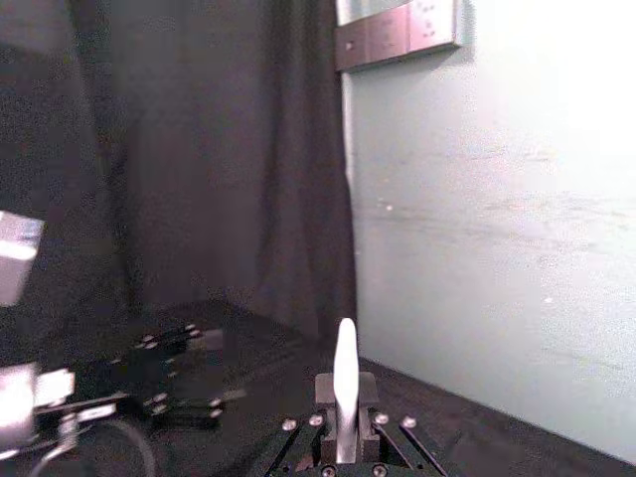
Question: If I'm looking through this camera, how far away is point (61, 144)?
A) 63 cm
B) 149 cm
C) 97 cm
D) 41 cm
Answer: A

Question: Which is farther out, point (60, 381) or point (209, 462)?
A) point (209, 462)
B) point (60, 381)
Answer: A

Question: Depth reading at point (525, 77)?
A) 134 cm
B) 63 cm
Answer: B

